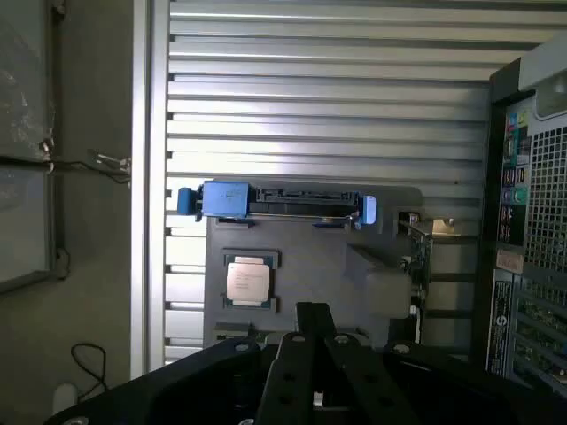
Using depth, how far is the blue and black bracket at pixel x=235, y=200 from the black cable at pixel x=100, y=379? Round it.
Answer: 1.37 m.
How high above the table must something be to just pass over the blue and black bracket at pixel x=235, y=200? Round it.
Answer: 0.17 m.
